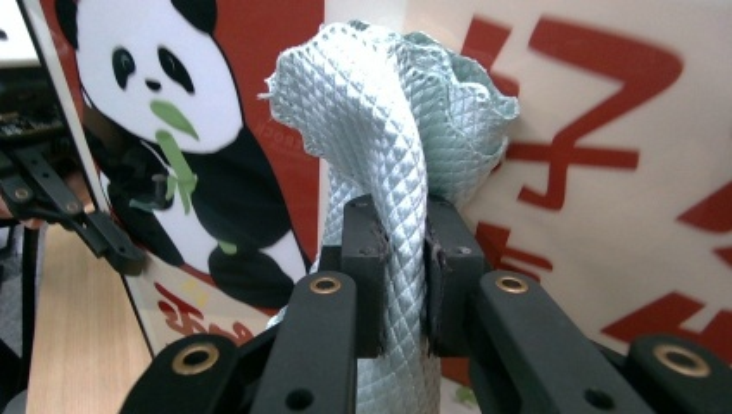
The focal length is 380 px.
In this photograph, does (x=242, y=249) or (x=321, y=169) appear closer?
(x=321, y=169)

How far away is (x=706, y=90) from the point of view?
7.2 cm

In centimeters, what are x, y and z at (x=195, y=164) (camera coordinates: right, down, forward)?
(-6.9, -1.7, 15.2)

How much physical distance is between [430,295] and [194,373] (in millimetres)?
47

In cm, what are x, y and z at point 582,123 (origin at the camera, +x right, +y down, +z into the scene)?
(4.9, -1.9, 8.3)

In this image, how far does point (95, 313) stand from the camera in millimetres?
354

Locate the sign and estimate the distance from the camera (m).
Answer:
(605, 156), 0.084 m

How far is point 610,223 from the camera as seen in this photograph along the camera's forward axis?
0.090 metres

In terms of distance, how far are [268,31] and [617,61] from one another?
0.294 ft

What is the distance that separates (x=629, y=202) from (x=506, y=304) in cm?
4.6

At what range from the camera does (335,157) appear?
91mm

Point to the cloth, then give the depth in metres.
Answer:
(389,156), 0.081 metres

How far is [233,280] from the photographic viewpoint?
0.179 metres

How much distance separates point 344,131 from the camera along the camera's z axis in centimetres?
8.4

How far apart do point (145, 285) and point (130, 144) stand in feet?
0.327

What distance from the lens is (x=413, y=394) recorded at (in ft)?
0.278

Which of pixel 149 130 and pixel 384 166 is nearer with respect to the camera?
pixel 384 166

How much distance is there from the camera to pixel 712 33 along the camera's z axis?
0.068m

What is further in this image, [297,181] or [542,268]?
[297,181]
